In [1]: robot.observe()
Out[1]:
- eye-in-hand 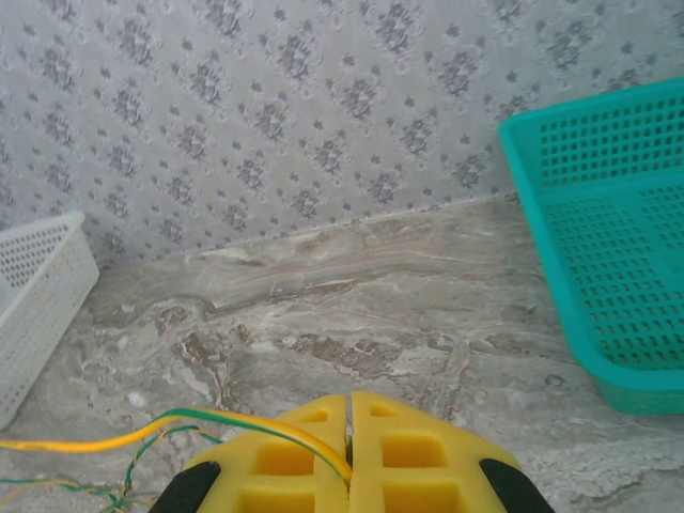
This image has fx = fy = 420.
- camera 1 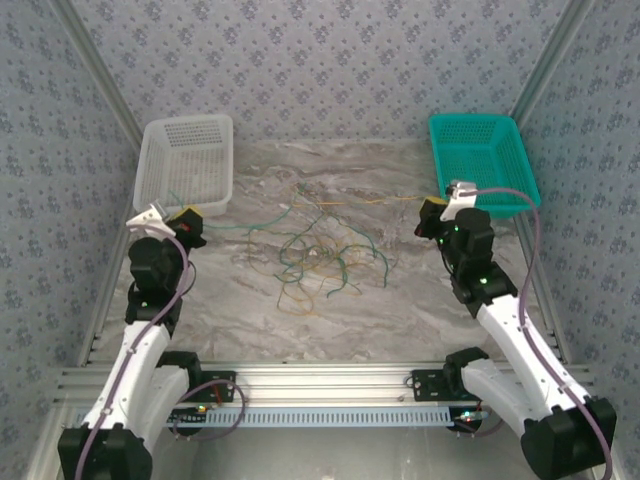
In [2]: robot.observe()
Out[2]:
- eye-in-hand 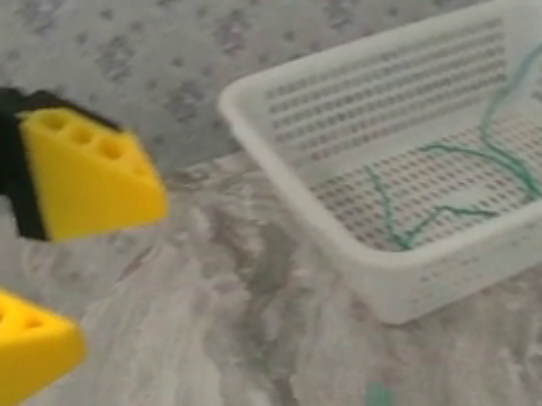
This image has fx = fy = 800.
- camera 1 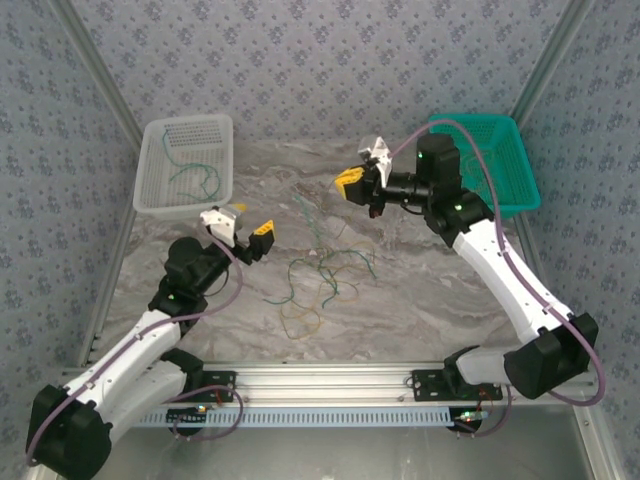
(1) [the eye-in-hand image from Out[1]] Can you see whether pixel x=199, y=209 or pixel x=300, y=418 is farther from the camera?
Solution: pixel x=199, y=209
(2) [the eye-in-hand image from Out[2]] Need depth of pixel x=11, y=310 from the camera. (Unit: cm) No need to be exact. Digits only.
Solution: 24
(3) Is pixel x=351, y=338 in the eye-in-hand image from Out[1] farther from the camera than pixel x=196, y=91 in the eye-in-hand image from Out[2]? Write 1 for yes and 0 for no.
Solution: 0
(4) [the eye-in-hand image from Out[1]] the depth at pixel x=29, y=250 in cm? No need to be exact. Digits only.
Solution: 68
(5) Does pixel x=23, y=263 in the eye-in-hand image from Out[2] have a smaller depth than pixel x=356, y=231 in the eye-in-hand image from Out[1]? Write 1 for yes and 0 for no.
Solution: 0
